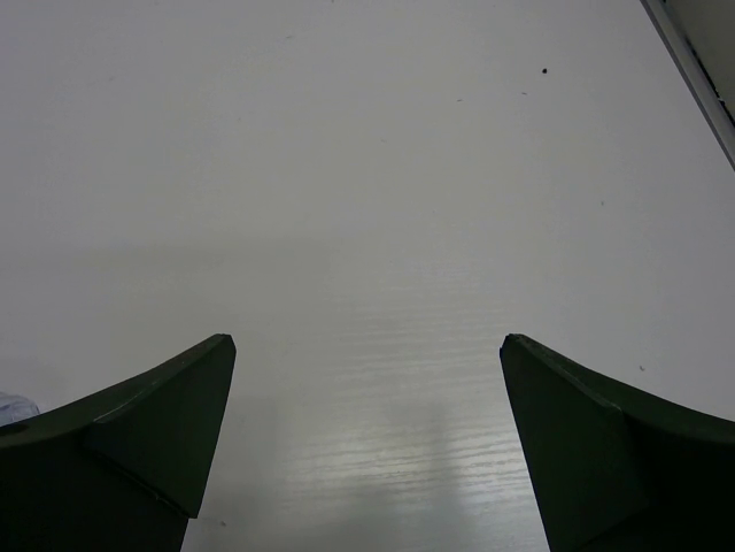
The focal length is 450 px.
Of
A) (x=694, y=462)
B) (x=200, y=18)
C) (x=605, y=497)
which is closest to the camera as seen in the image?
(x=694, y=462)

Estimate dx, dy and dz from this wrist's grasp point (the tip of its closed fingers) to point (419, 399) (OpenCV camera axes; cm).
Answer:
(2.4, 3.5, 6.8)

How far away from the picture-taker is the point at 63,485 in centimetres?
6.8

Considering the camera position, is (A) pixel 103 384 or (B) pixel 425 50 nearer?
(A) pixel 103 384

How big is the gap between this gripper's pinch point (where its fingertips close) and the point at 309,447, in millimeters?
83

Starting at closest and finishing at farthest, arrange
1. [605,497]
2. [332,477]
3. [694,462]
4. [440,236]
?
[694,462] → [605,497] → [332,477] → [440,236]

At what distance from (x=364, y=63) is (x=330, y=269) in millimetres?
168

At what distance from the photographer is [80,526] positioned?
2.82 inches

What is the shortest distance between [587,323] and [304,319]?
149 millimetres

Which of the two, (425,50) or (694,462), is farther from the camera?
(425,50)

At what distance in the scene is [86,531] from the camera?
7.3cm

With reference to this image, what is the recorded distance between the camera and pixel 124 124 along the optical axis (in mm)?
289

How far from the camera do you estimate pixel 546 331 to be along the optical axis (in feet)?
0.77

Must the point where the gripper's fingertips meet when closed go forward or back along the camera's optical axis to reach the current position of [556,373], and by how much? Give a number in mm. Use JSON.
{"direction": "back", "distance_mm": 40}

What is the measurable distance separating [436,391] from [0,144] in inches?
11.99

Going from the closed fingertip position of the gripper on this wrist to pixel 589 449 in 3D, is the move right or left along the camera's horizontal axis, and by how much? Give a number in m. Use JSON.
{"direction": "right", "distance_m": 0.047}

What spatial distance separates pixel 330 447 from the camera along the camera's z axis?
0.675 feet

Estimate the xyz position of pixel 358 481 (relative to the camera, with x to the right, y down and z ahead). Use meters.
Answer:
(-0.008, 0.089, 0.200)

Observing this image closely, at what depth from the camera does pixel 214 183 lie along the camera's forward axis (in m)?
0.27

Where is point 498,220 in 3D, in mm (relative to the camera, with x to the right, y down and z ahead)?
(73, -36, 266)

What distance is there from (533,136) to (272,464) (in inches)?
9.91

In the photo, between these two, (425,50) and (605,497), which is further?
(425,50)

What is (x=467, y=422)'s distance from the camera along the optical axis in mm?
213

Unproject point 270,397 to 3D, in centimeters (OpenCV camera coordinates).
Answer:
(-5.0, 5.5, 21.5)

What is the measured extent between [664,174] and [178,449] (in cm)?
31.5

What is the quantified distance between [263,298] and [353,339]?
0.172 feet

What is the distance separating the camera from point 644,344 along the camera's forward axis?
0.23 metres
